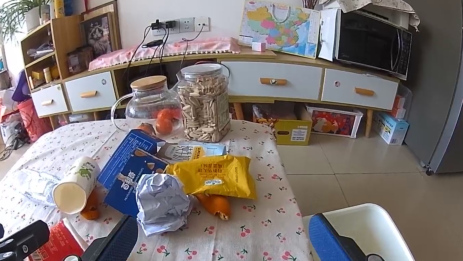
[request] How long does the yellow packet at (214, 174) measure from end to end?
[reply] 12.6 cm
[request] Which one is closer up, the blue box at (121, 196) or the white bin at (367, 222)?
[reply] the blue box
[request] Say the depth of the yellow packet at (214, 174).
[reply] 30.7 cm
